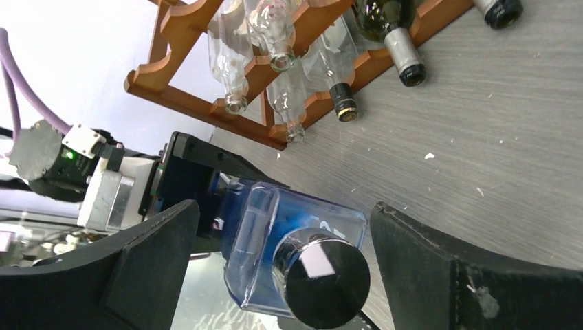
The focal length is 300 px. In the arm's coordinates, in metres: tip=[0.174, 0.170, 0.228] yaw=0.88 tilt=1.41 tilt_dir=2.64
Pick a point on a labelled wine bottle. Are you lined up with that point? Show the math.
Labelled wine bottle: pixel (229, 42)
Spot straight below the gripper: (454, 253)
Error right in the image ≈ -0.171 m
Error up in the image ≈ 0.293 m
Image right, in the arm's axes = (cos(yaw), sin(yaw)) = (cos(0.88), sin(0.88)) = (0.637, 0.771)
Image up, in the arm's axes = (-sin(yaw), cos(yaw)) = (-0.771, 0.637)
Move = error right · image right + error up · image up = -0.171 · (0.637, 0.771) + 0.293 · (-0.771, 0.637) = (-0.335, 0.055) m
Goal = tip + move = (0.174, 0.170) + (-0.335, 0.055) = (-0.161, 0.225) m
Length of the move = √((-0.335)² + 0.055²) = 0.339 m
Lined up (within 0.02 m)? 0.339 ≥ 0.02, so no
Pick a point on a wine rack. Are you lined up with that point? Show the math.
Wine rack: pixel (183, 18)
Spot straight below the gripper: (454, 253)
Error right in the image ≈ -0.122 m
Error up in the image ≈ 0.226 m
Image right, in the arm's axes = (cos(yaw), sin(yaw)) = (cos(0.88), sin(0.88)) = (0.637, 0.771)
Image up, in the arm's axes = (-sin(yaw), cos(yaw)) = (-0.771, 0.637)
Move = error right · image right + error up · image up = -0.122 · (0.637, 0.771) + 0.226 · (-0.771, 0.637) = (-0.252, 0.050) m
Goal = tip + move = (0.174, 0.170) + (-0.252, 0.050) = (-0.078, 0.220) m
Length of the move = √((-0.252)² + 0.050²) = 0.257 m
Lined up (within 0.02 m)? 0.257 ≥ 0.02, so no
